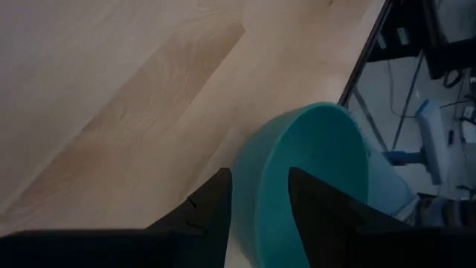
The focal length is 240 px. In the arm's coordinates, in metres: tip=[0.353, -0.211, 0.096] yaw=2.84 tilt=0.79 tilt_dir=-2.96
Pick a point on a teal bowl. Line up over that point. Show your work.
Teal bowl: at (309, 140)
Spot straight below the gripper: (166, 160)
Gap right in the picture ≈ 0.138 m
Gap up in the picture ≈ 0.012 m
Picture right, in the arm's axes = (cos(yaw), sin(yaw)) = (cos(2.84), sin(2.84)) = (-0.955, 0.297)
Picture up, in the arm's axes = (-sin(yaw), cos(yaw)) = (-0.297, -0.955)
Move = gap right · picture right + gap up · picture up = 0.138 · (-0.955, 0.297) + 0.012 · (-0.297, -0.955) = (-0.135, 0.030) m
Target = tip + move = (0.353, -0.211) + (-0.135, 0.030) = (0.218, -0.181) m
Distance to move = √((-0.135)² + 0.030²) = 0.138 m
Lined up before the move (within 0.02 m)? 0.138 ≥ 0.02, so no
